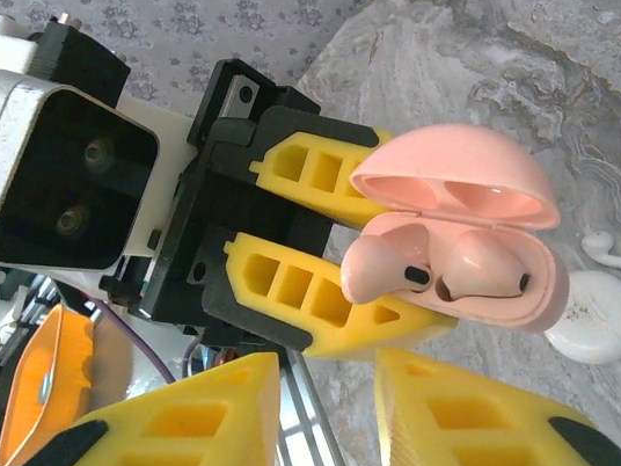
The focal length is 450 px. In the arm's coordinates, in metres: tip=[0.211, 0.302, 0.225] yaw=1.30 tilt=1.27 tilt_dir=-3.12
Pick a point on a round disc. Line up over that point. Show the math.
Round disc: at (599, 321)
Where the gripper would land: below the image
Offset right in the image ~ 0.019 m
Offset up in the image ~ 0.067 m
Image right, in the arm's axes = (cos(yaw), sin(yaw)) = (cos(1.30), sin(1.30)) = (0.267, 0.964)
Image up, in the arm's axes = (-sin(yaw), cos(yaw)) = (-0.964, 0.267)
Move = offset right * image right + offset up * image up = 0.019 * (0.267, 0.964) + 0.067 * (-0.964, 0.267) = (-0.060, 0.036) m
Target = tip + move = (0.211, 0.302) + (-0.060, 0.036) = (0.151, 0.338) m
Distance to move = sqrt((-0.060)**2 + 0.036**2) = 0.070 m
Already lined up (within 0.02 m)? 0.070 >= 0.02, so no
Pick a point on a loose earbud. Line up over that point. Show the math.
Loose earbud: at (609, 252)
Where the gripper would land: below the image
Offset right in the image ~ 0.036 m
Offset up in the image ~ 0.111 m
Image right, in the arm's axes = (cos(yaw), sin(yaw)) = (cos(1.30), sin(1.30)) = (0.267, 0.964)
Image up, in the arm's axes = (-sin(yaw), cos(yaw)) = (-0.964, 0.267)
Move = offset right * image right + offset up * image up = 0.036 * (0.267, 0.964) + 0.111 * (-0.964, 0.267) = (-0.097, 0.064) m
Target = tip + move = (0.211, 0.302) + (-0.097, 0.064) = (0.114, 0.366) m
Distance to move = sqrt((-0.097)**2 + 0.064**2) = 0.116 m
Already lined up (within 0.02 m)? 0.116 >= 0.02, so no
